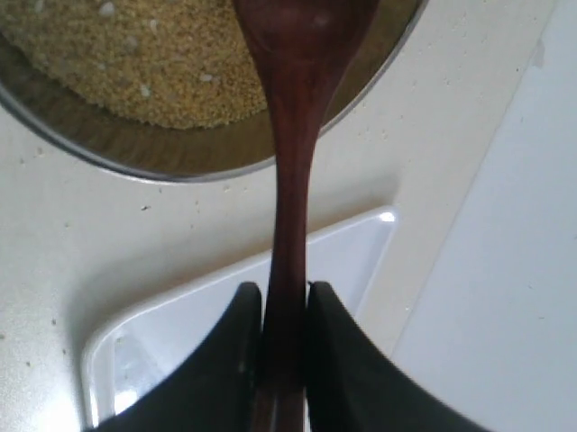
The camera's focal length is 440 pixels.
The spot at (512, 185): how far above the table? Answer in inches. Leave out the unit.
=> 1.5
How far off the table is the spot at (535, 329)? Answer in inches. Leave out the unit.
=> 4.9
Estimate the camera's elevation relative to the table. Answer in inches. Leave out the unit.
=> 6.2
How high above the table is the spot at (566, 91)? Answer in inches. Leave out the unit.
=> 1.5
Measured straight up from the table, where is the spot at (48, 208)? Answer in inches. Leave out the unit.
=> 0.0
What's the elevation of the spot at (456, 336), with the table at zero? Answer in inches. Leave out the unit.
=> 2.5
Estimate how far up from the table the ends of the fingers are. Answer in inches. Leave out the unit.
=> 4.2
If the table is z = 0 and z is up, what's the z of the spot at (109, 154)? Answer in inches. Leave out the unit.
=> 2.5
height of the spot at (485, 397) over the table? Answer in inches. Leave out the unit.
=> 5.1
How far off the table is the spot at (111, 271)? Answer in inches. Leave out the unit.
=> 0.0
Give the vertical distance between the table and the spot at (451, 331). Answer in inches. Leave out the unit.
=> 2.2
